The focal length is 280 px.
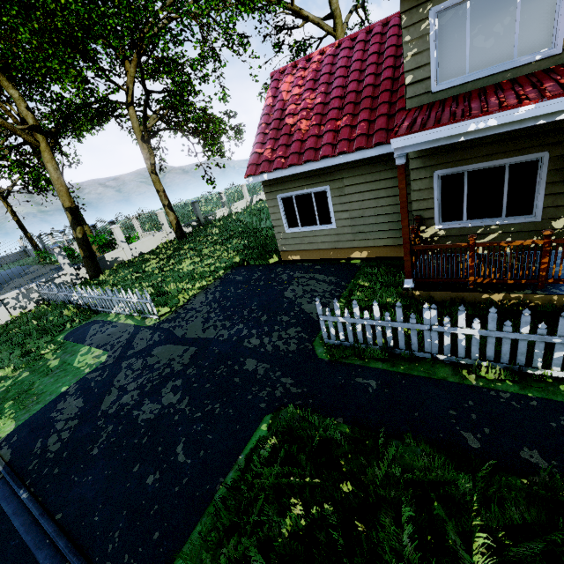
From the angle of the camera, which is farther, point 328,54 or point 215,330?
point 328,54

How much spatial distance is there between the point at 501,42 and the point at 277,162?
5683 millimetres

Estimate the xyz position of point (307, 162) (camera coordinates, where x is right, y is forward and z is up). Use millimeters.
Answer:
(754, 8469, 3586)

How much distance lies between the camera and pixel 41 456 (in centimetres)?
517

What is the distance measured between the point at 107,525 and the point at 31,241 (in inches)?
1408

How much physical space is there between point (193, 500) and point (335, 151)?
830cm

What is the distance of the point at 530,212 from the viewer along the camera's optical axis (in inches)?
242

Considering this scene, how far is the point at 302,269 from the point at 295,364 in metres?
4.62

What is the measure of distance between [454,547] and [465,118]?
5437 mm

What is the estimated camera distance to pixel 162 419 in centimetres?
517

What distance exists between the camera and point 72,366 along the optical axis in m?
7.81

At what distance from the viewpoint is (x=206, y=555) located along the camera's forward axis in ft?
10.4

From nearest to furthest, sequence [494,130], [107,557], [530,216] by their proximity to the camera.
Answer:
[107,557]
[494,130]
[530,216]

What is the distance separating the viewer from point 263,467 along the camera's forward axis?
3.72 m

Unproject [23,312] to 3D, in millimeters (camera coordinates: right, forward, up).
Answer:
(-11443, 12477, -1345)

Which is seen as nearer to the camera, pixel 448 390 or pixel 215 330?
pixel 448 390

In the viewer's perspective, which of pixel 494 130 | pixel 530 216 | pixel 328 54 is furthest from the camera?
pixel 328 54

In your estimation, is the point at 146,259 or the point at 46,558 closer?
the point at 46,558

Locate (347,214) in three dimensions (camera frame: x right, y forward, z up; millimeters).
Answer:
(2110, 9062, 2167)

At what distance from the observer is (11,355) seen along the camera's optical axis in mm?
9414

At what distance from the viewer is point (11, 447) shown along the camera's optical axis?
18.4 feet

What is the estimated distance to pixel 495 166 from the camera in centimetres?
608

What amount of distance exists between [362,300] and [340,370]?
7.68ft
